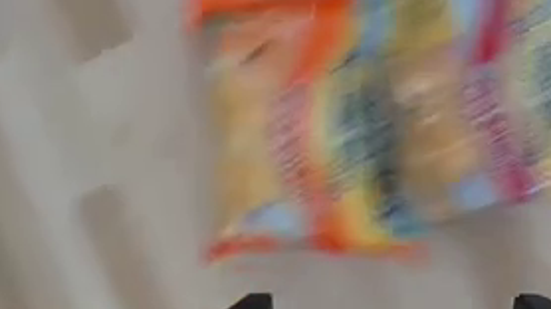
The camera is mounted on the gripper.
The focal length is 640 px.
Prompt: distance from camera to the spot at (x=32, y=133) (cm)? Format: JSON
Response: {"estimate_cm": 42.0}

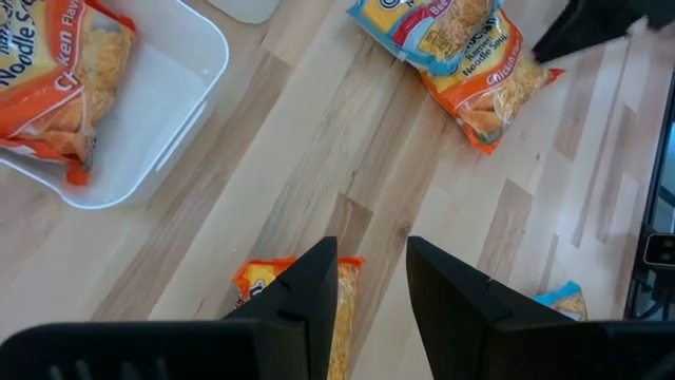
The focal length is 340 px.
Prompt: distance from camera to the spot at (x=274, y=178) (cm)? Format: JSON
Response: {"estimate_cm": 30.2}

